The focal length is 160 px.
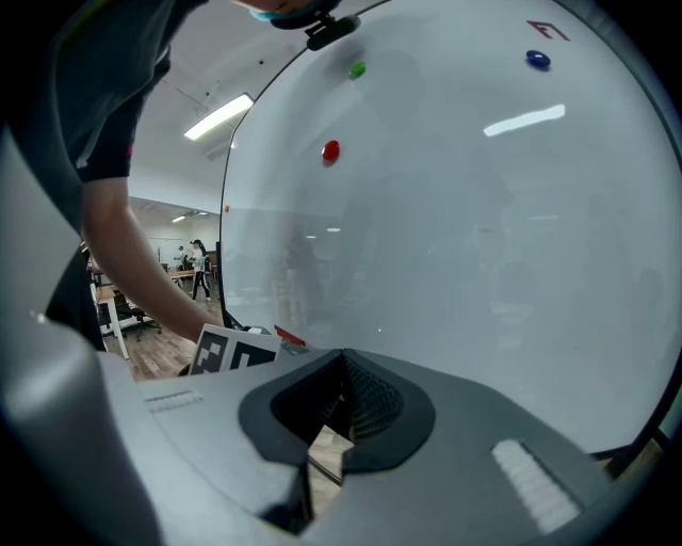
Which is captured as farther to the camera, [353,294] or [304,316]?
[304,316]

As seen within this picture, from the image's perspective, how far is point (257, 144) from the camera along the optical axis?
0.343 meters

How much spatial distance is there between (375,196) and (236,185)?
535mm

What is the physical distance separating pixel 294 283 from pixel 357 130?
0.236 m

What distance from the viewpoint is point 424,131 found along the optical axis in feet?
0.380

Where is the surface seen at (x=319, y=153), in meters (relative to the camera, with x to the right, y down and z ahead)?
(-0.033, -0.171, 0.202)

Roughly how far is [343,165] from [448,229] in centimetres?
14.2

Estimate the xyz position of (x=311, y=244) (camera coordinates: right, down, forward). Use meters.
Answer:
(-0.042, -0.037, 0.223)

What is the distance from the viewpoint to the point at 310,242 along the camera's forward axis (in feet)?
0.738

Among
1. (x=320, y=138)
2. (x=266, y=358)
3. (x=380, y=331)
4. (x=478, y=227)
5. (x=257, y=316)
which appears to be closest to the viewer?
(x=478, y=227)

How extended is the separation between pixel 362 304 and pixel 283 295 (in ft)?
0.541

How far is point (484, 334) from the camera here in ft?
0.338

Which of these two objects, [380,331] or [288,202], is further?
[288,202]

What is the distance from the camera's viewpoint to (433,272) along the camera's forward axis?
0.424ft

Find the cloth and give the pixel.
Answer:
(290, 339)

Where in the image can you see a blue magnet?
(539,60)

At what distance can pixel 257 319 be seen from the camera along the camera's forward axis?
0.377 m

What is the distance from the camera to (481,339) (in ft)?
0.343

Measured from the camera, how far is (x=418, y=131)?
12.0 cm
